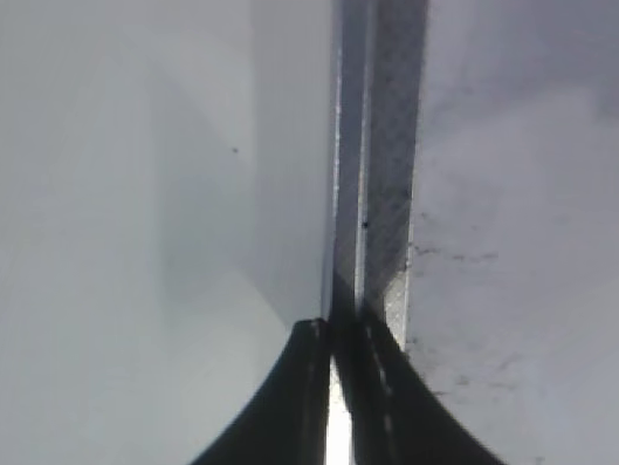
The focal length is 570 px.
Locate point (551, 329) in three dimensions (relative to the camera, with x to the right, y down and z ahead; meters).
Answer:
(0.051, 0.021, 0.122)

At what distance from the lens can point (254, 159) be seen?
0.377 ft

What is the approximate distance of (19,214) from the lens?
0.12 metres

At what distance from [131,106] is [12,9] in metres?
0.03

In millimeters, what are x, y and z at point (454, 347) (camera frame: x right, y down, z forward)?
(31, 24, 123)

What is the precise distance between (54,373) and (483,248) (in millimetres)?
99

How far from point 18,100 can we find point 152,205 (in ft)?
0.10

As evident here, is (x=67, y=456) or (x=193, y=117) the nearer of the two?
(x=193, y=117)

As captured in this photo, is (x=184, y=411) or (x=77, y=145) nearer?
(x=77, y=145)

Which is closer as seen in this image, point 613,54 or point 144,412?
point 613,54

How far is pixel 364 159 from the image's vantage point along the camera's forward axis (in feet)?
0.36

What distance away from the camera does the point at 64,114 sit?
115 mm

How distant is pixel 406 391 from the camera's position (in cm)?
8.9

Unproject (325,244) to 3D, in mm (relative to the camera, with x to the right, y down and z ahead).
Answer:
(3, 2, 119)

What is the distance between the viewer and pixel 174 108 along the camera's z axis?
0.11 meters

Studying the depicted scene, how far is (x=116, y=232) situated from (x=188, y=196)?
1.8 cm

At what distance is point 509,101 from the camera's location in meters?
0.11

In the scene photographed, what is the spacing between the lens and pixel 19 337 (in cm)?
13.2

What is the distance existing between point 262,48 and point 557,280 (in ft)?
0.25

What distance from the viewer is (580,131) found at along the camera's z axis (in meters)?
0.11
